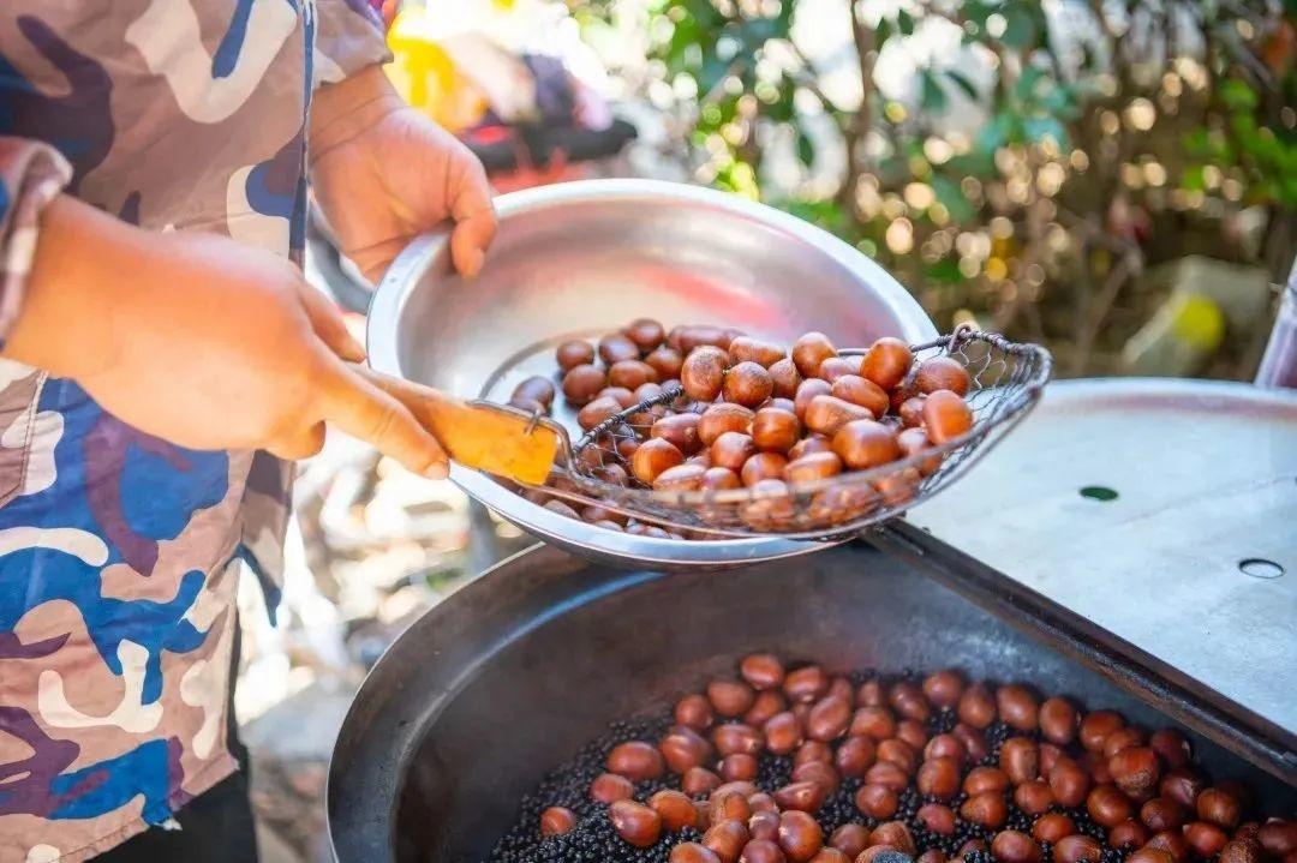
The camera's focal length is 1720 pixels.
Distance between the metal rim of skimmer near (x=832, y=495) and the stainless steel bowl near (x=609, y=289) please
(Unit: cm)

29.1 cm

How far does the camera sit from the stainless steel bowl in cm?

97.4 cm

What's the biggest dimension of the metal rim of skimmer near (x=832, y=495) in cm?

21.8 cm

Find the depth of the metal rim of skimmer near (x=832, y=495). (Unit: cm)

72.3 cm

